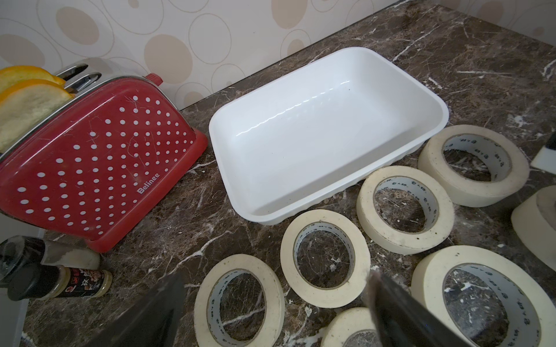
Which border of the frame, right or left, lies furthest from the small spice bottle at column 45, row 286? right
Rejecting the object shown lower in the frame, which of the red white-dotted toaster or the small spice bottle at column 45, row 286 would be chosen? the red white-dotted toaster
